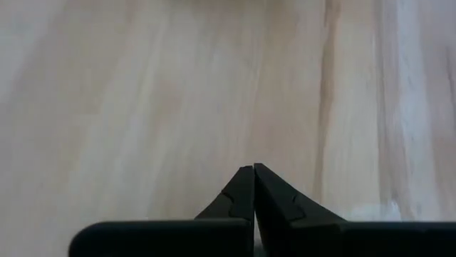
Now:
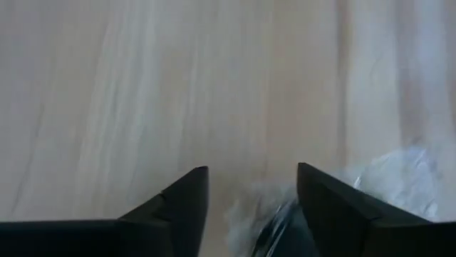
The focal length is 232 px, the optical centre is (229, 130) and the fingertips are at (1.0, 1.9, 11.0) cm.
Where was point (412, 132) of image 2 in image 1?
[392, 188]
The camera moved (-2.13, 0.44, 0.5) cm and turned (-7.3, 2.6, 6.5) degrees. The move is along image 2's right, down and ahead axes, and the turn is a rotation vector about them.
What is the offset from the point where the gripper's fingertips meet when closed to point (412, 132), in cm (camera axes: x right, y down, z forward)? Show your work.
Same point in image 1: (392, 188)
Lens distortion: small
Corrected for the turn = (392, 188) rotated by (7.3, -2.6, -6.5) degrees = (378, 139)
Parallax in x = 378 − 412 = -34 px
Pixels from centre = 378 − 229 = 149 px
Depth = (focal length × move right − pixels from centre × move ahead) / parallax = (232 × (-2.13) − 149 × 0.5) / (-34) = (-494.16 − 74.5) / (-34) = -568.66 / (-34) = 16.7 cm
Right of the camera ≈ 13.4 cm
Down from the camera ≈ 0.1 cm
From the fingertips = (right, down, depth) − fingertips = (13.4, 0.1, 16.7) − (1.0, 1.9, 11.0) = (12.4, -1.8, 5.7) cm
Would closing now pinch that exact spot? no
